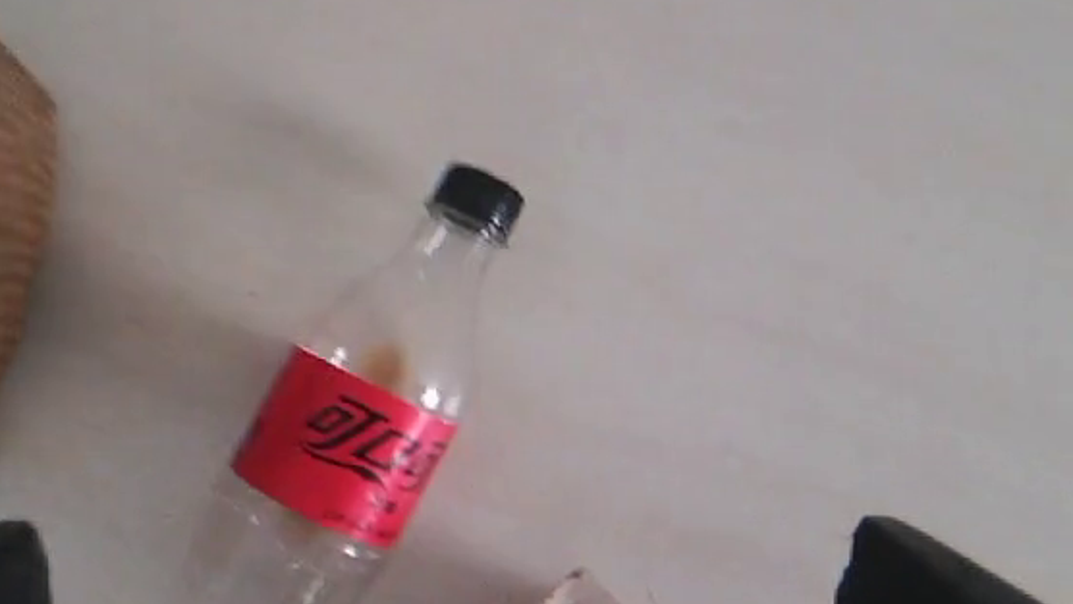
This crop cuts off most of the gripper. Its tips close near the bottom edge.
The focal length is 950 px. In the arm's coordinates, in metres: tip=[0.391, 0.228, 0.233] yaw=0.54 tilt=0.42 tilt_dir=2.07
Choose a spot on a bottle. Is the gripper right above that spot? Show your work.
Bottle: at (338, 454)
Going straight down, the gripper lands at: (429, 468)
Offset right in the image: about -0.028 m
Offset up in the image: about 0.005 m
Image right, in the arm's axes = (cos(yaw), sin(yaw)) = (cos(0.54), sin(0.54)) = (0.858, 0.514)
Image up, in the arm's axes = (-sin(yaw), cos(yaw)) = (-0.514, 0.858)
Move = offset right * image right + offset up * image up = -0.028 * (0.858, 0.514) + 0.005 * (-0.514, 0.858) = (-0.027, -0.010) m
New position = tip + move = (0.391, 0.228) + (-0.027, -0.010) = (0.364, 0.218) m
Distance to move = sqrt((-0.027)^2 + (-0.010)^2) = 0.029 m
Lined up (within 0.02 m)? 0.029 >= 0.02, so no
